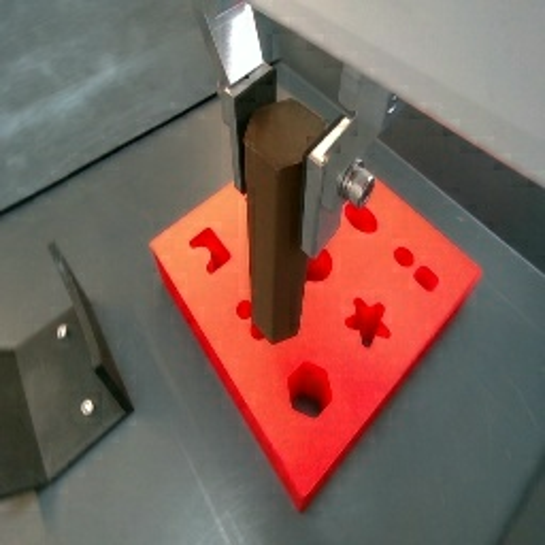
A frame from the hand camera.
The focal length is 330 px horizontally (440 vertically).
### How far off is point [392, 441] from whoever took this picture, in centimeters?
About 28.6 cm

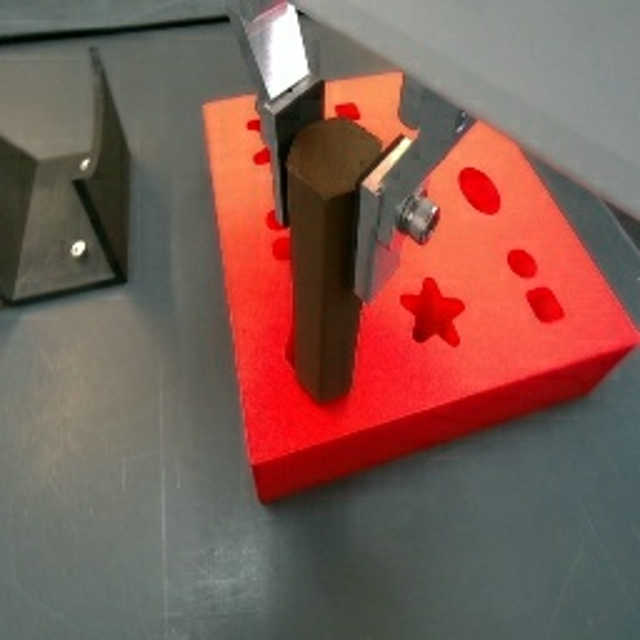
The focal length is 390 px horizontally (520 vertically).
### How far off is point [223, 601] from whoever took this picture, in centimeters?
About 20.1 cm

